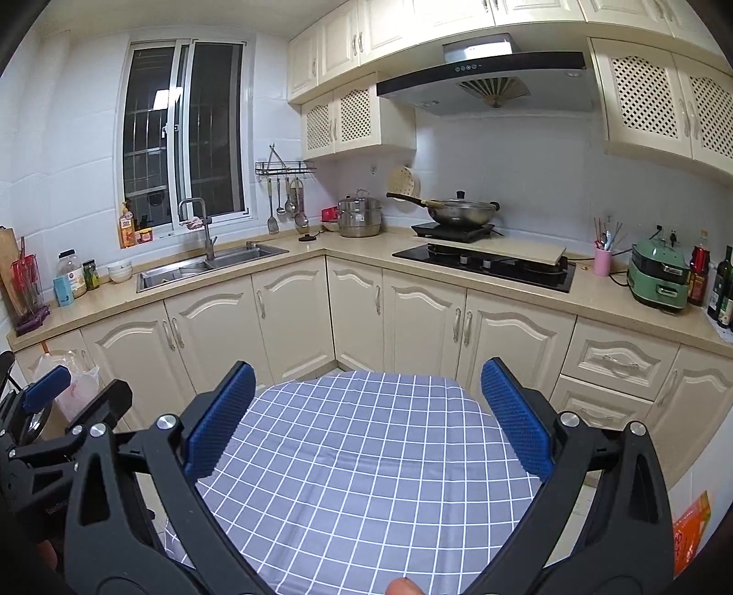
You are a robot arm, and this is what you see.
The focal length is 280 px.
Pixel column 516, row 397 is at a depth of 3.3 inches.
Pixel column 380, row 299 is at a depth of 50.2 inches.
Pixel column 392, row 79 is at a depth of 38.5 inches.
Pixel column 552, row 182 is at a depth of 42.0 inches.
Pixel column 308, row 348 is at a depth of 60.4 inches.
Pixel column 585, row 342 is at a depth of 26.4 inches.
